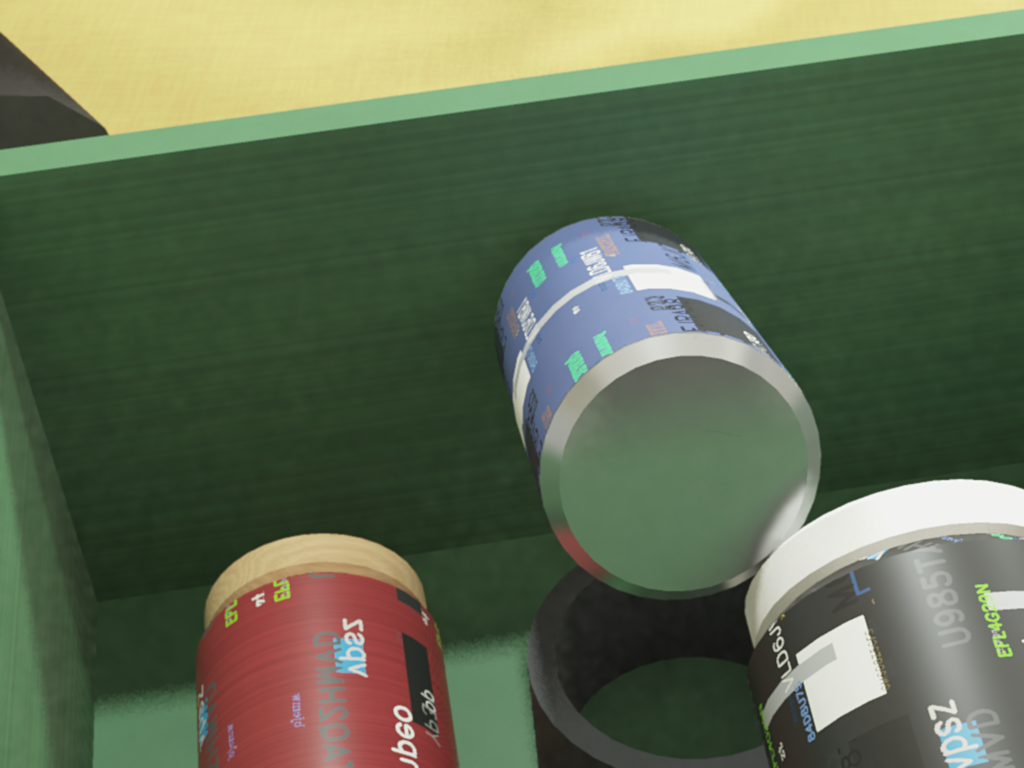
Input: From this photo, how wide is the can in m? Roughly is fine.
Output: Something like 0.07 metres.
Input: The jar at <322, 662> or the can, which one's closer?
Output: That would be the can.
